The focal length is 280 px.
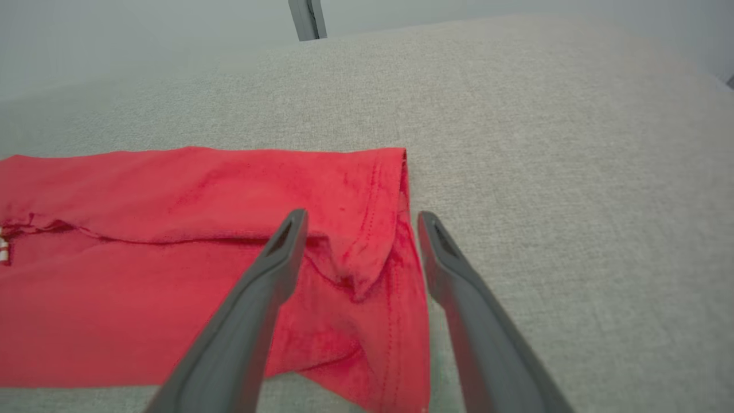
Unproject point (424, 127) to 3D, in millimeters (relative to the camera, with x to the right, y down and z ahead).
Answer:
(42, -54, 200)

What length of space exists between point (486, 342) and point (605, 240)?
0.123 metres

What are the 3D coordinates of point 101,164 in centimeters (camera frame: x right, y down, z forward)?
(-20.5, -2.9, 20.9)

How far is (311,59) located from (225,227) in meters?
0.218

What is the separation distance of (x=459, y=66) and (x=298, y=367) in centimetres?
25.8

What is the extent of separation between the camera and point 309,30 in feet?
1.934

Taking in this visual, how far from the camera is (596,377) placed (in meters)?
0.109

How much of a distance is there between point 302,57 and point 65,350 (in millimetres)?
298

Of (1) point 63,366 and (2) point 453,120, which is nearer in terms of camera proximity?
(1) point 63,366

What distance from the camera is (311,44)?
0.329 m

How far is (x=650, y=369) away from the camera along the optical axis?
0.107m

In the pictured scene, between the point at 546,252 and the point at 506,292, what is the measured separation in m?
0.032

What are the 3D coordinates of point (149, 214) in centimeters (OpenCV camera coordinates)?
(-13.1, 0.7, 16.6)

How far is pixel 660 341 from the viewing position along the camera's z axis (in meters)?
0.112

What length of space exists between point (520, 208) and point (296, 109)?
18.1cm

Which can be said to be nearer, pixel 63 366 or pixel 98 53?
pixel 63 366

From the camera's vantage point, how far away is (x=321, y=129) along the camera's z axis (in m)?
0.210

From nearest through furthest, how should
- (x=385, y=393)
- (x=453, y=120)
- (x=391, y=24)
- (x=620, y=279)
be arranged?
(x=385, y=393) < (x=620, y=279) < (x=453, y=120) < (x=391, y=24)

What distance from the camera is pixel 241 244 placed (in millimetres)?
151

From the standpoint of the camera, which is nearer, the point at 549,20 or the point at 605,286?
the point at 605,286

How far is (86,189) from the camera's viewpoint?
0.622 ft

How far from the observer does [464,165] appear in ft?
0.574

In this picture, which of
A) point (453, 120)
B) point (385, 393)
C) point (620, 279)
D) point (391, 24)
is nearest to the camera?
point (385, 393)
